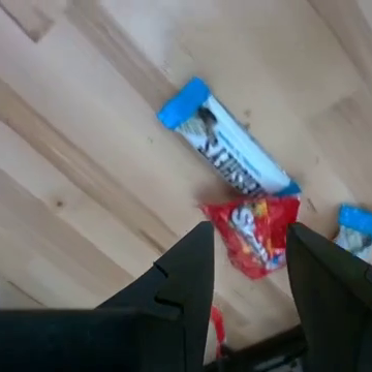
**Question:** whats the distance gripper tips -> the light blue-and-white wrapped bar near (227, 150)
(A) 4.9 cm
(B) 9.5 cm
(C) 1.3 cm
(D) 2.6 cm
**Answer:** (B) 9.5 cm

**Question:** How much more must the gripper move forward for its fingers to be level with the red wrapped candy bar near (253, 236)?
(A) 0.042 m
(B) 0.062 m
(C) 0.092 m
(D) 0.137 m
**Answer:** (C) 0.092 m

